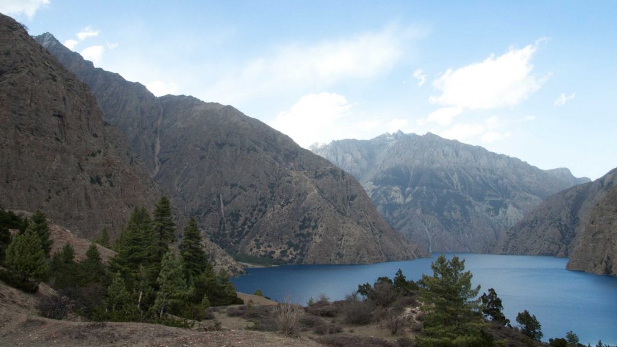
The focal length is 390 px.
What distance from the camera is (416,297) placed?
123 feet

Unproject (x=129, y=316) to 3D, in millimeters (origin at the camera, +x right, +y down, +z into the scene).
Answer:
(-10361, 8271, 22656)

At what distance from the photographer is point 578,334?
177 ft

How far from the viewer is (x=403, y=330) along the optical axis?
1249 inches

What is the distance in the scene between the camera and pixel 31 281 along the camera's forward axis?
22.9m

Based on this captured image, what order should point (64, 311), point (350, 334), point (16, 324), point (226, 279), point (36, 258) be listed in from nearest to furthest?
1. point (16, 324)
2. point (64, 311)
3. point (36, 258)
4. point (350, 334)
5. point (226, 279)

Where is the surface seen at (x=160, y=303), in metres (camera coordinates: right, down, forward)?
(-10.53, 9.24, 27.91)

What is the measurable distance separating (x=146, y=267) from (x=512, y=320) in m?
52.7

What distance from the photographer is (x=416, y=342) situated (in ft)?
85.4

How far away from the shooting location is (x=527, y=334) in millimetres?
40906

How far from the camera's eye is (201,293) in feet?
143

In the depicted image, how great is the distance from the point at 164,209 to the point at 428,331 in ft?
96.3

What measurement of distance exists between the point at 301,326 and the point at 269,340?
17.0 meters

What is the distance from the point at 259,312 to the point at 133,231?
16.6 m

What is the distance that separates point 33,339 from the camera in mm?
14000

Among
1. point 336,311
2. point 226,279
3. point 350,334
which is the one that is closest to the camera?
point 350,334

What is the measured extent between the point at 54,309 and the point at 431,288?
73.0 feet

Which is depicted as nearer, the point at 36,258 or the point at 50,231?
the point at 36,258

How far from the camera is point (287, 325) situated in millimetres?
19047

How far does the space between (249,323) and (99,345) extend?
1960 centimetres

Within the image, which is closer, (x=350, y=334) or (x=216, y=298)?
(x=350, y=334)

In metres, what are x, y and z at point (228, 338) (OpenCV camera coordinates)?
(-3.18, 6.60, 15.63)

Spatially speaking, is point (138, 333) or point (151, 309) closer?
point (138, 333)
